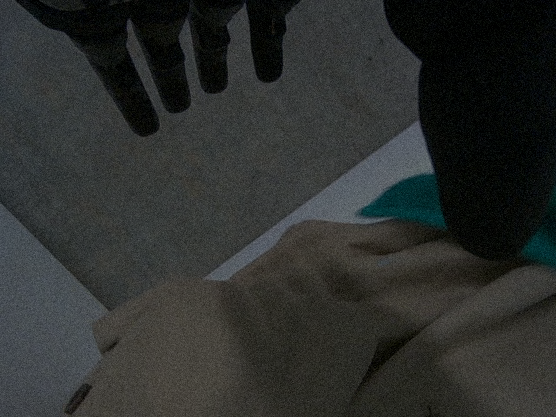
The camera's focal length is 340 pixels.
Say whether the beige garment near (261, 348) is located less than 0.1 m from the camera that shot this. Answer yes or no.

no

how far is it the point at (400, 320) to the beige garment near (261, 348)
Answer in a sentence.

Measured in 3D, the distance from the point at (400, 320) to the beige garment near (261, 348) is 0.083 m.

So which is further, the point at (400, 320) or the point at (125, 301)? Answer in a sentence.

Looking at the point at (400, 320) and the point at (125, 301), the one further back is the point at (125, 301).

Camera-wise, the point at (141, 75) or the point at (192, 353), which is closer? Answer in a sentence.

Looking at the point at (141, 75) and the point at (192, 353), what sits nearer the lens is the point at (192, 353).

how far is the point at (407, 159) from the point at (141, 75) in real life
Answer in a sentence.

In the real scene, the point at (141, 75) and the point at (407, 159) are separated by 0.475 m, point to point.

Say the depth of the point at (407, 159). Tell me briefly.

The camera depth at the point at (407, 159) is 0.598 m.

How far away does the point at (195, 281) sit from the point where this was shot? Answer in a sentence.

The z-distance from the camera to the point at (195, 281) is 0.228 m.

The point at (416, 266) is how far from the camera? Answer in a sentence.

The camera is separated from the point at (416, 266) by 0.232 m.

